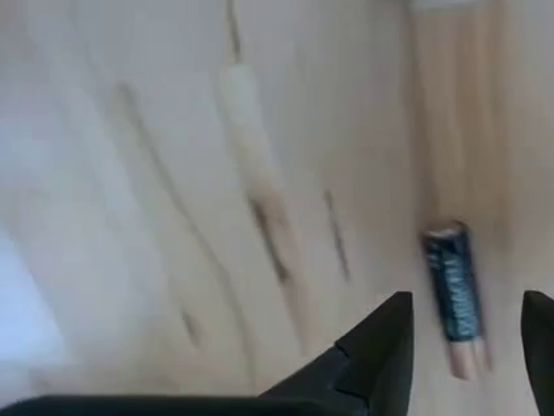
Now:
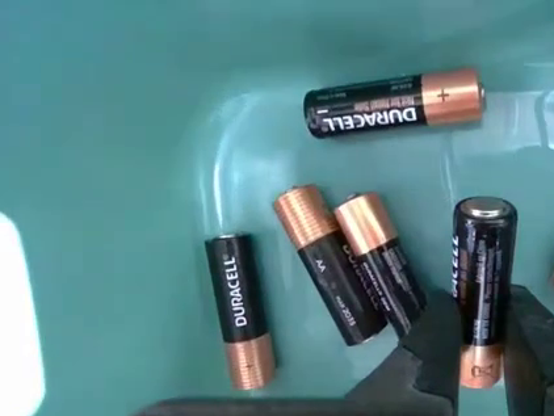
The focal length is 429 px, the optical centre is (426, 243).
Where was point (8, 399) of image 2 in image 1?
out of view
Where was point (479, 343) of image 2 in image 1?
moved
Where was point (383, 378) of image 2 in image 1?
on the gripper
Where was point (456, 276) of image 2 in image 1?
moved
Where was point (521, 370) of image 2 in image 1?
on the gripper
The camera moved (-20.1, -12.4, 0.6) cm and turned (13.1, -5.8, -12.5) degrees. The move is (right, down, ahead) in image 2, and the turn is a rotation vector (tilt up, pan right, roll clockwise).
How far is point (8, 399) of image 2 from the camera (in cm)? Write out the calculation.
In image 1: out of view, so can't triangulate
Depth ≈ 9.1 cm
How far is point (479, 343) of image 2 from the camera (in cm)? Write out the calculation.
In image 1: it moved, so can't triangulate
Depth ≈ 9.6 cm
